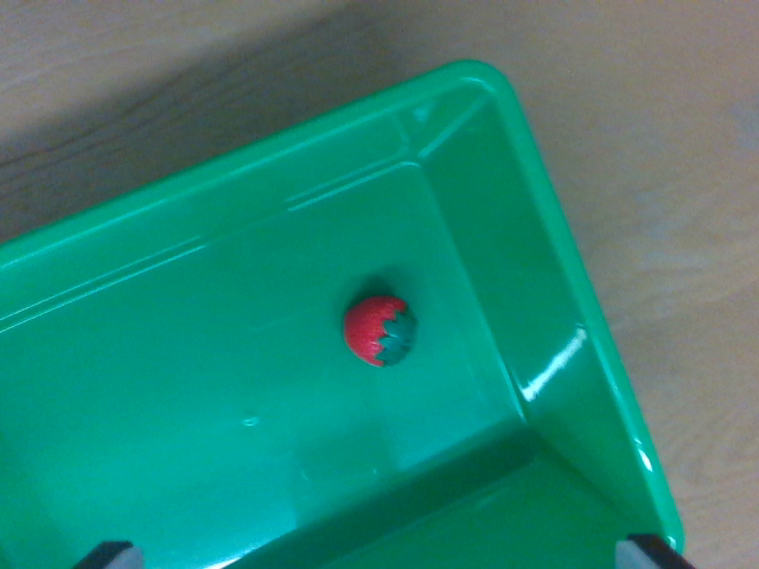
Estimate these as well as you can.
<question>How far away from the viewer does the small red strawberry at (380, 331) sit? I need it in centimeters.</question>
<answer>Close to 29.4 centimeters.</answer>
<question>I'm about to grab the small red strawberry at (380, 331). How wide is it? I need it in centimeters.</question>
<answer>Somewhere near 2.9 centimeters.</answer>
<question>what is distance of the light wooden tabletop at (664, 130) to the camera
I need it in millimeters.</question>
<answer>The camera is 311 millimeters from the light wooden tabletop at (664, 130).</answer>
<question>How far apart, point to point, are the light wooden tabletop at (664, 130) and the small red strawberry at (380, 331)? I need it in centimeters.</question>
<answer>Approximately 14.9 centimeters.</answer>
